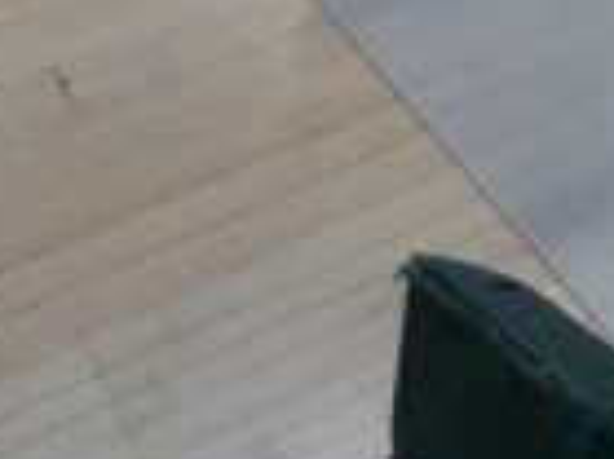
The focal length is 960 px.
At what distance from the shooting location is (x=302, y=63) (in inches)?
8.98

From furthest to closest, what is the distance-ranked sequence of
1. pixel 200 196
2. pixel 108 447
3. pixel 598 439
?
pixel 200 196 → pixel 108 447 → pixel 598 439

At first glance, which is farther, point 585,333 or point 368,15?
point 368,15

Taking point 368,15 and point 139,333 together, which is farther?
point 368,15

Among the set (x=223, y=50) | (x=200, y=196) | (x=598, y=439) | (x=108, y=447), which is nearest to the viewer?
(x=598, y=439)

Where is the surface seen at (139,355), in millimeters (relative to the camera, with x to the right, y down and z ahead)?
(-32, 24, 181)

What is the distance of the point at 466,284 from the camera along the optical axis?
0.10 meters

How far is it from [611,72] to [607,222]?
0.094 ft

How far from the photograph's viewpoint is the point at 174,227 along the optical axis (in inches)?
7.81

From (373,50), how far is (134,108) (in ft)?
0.18

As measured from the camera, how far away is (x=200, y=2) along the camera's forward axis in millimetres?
237

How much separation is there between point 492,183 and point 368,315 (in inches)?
1.58

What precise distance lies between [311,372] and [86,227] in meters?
0.06

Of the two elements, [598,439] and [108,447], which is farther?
[108,447]

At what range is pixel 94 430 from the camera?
17.1cm

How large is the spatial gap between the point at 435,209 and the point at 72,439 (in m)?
0.09

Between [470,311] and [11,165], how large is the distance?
13.6 cm

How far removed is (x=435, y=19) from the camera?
205mm

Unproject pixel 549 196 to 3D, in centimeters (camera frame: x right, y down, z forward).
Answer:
(4.3, -0.6, 19.6)

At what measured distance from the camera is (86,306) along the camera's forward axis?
0.19 meters

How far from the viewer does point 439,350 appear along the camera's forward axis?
99mm

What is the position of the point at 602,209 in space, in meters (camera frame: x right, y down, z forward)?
(0.049, -0.003, 0.186)

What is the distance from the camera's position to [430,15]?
8.08 inches
